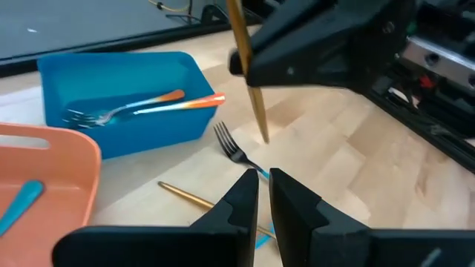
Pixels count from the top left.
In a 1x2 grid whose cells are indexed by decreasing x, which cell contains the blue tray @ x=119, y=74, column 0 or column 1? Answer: column 1
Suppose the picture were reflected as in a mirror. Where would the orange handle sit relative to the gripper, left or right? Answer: right
